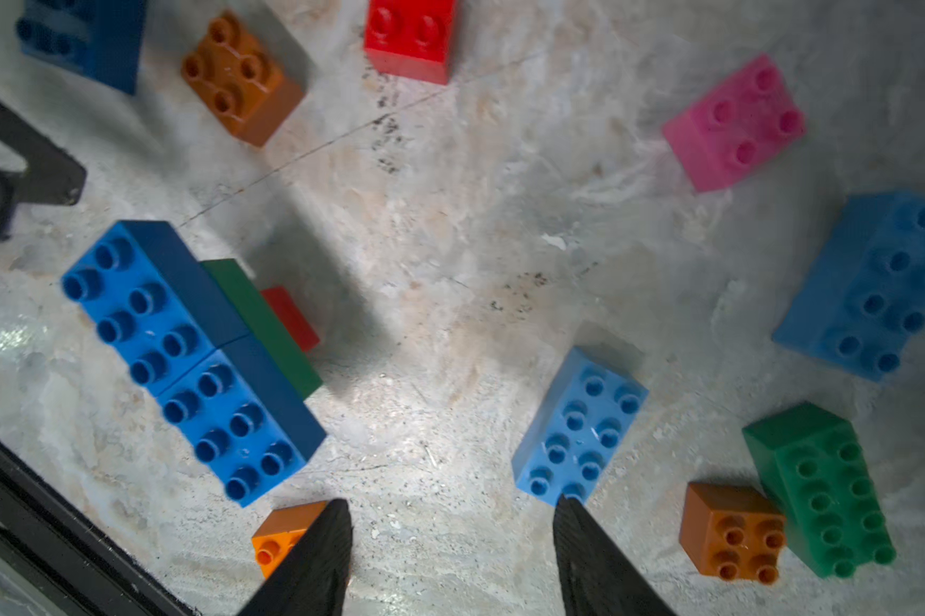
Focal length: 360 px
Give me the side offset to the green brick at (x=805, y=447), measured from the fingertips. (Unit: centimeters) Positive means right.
15.2
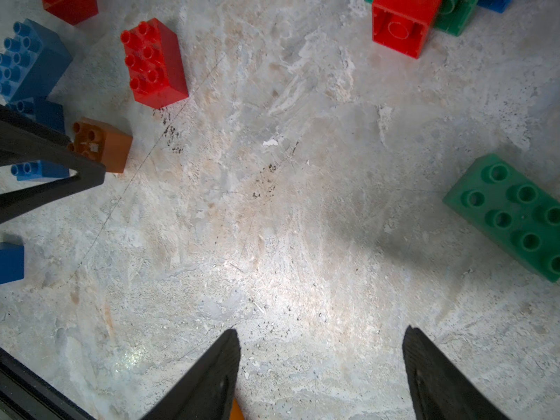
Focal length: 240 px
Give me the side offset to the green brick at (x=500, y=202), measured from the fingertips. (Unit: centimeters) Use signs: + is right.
9.9
